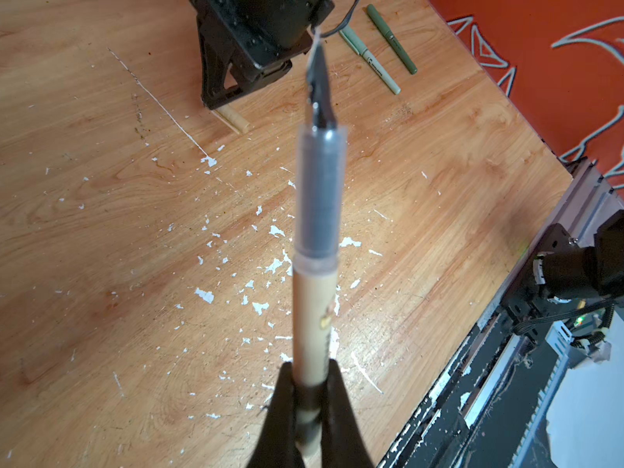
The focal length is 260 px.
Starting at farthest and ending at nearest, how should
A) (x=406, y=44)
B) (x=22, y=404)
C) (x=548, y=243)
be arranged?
(x=406, y=44)
(x=548, y=243)
(x=22, y=404)

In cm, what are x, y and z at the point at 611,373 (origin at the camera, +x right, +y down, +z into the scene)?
(43.0, 18.7, 39.7)

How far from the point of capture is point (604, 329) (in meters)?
0.41

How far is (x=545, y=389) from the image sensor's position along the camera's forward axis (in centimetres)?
35.8

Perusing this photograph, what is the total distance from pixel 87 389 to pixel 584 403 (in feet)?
1.90

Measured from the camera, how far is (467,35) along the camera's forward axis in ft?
1.89

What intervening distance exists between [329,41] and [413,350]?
1.412 feet

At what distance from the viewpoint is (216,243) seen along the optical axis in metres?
0.28

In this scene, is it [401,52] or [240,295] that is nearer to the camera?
[240,295]

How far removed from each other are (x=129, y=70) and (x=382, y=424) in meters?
0.46

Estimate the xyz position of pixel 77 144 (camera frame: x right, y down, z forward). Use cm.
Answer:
(-24.1, -8.6, 26.0)

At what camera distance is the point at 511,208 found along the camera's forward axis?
431 millimetres

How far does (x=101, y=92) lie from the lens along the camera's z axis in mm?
280

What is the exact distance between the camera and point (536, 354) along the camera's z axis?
0.37m

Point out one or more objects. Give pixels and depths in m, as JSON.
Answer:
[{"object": "tan pen", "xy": [315, 307], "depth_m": 0.065}, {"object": "table", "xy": [45, 202], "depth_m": 0.240}, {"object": "red wall", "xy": [572, 81], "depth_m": 0.501}, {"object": "pale green pen", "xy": [369, 59], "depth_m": 0.414}]

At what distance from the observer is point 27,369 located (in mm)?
209

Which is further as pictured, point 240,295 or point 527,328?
point 527,328

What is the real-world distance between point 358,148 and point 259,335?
0.26m
